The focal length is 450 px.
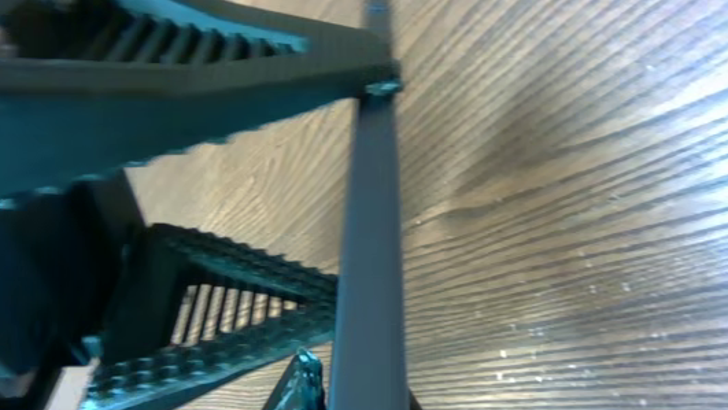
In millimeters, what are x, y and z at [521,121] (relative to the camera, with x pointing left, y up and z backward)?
(-78, 41, -222)

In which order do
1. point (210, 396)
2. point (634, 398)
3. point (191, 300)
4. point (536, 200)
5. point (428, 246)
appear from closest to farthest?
point (191, 300) → point (634, 398) → point (536, 200) → point (428, 246) → point (210, 396)

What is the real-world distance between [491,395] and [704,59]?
0.549 ft

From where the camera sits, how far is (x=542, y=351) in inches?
7.88

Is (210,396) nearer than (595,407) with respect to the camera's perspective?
No

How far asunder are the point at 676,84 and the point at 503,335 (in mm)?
128

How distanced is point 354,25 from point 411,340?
0.773ft

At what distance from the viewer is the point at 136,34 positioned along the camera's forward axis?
84 millimetres

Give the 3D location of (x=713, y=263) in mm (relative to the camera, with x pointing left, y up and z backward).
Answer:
(-123, -21, -157)

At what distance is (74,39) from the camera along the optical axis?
0.082m

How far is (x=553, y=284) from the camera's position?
200 mm

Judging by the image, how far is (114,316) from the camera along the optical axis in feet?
0.424

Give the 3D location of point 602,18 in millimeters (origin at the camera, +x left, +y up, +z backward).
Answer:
(-105, 82, -198)

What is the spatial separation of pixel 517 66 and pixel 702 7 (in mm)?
76

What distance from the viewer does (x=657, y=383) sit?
16.5 centimetres

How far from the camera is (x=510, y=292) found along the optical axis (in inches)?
8.48

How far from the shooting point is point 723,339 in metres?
0.153

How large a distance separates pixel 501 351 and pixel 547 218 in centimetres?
6.8

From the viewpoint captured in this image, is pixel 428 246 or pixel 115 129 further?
pixel 428 246

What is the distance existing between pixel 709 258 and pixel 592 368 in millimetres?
61

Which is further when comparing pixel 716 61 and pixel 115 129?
pixel 716 61

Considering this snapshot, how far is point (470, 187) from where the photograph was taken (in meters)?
0.241

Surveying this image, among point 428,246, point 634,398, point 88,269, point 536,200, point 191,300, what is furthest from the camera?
point 428,246
